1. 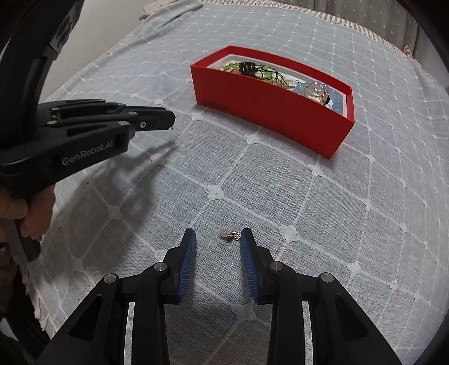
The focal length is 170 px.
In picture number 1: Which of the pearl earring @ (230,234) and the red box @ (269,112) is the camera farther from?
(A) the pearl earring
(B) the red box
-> B
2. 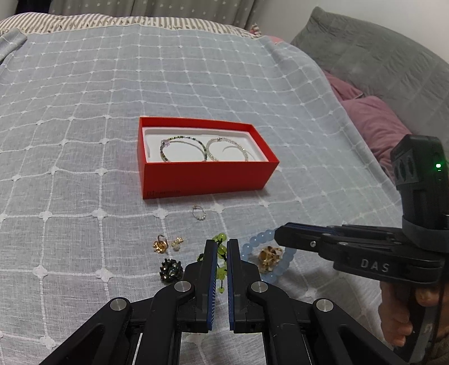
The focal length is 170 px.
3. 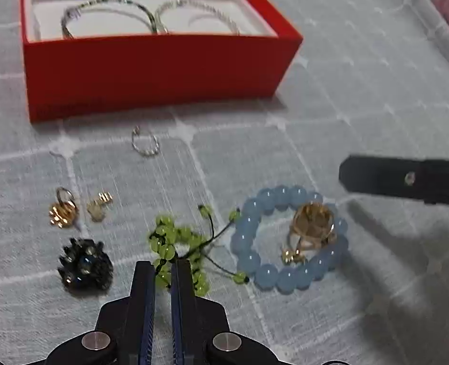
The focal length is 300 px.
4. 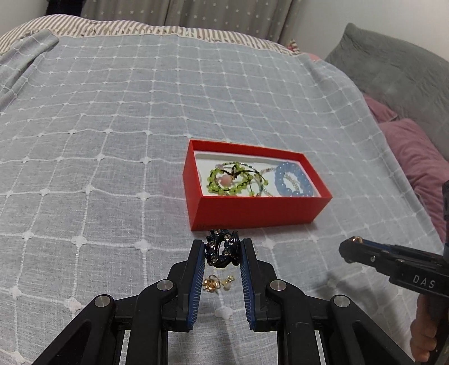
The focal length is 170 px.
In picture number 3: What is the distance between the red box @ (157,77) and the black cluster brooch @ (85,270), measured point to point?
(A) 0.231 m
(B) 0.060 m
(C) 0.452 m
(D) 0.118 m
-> D
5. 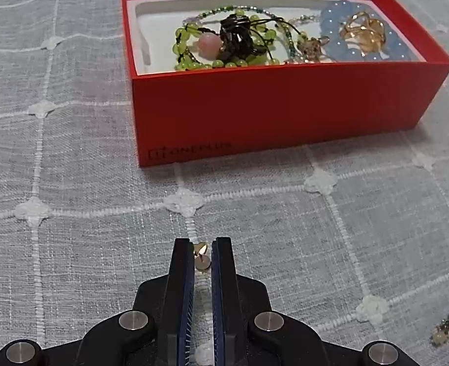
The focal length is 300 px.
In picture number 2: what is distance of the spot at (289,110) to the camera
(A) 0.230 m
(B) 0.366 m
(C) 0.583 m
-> C
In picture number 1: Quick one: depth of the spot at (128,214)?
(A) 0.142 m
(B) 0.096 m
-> A
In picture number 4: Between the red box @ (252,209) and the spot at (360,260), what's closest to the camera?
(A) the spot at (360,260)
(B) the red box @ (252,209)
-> A
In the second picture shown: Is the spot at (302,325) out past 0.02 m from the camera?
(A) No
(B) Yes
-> B
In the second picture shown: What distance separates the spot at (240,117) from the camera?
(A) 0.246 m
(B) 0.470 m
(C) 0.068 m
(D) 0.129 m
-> B
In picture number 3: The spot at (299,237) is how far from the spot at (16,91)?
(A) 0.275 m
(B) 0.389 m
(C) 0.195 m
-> C
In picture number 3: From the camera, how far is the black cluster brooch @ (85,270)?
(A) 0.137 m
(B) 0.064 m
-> A
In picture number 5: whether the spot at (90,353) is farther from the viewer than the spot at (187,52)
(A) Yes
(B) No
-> B
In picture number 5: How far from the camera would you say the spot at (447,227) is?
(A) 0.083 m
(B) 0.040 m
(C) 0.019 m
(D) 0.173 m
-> D
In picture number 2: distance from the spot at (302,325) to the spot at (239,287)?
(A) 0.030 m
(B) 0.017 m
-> A
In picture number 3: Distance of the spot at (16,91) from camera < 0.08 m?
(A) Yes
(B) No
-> B
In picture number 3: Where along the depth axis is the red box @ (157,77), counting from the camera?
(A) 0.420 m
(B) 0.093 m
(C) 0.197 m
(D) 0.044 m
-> C
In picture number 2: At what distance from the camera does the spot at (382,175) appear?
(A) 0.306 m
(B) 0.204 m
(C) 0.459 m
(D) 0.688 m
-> C
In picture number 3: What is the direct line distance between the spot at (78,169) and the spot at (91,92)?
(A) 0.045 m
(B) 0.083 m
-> A
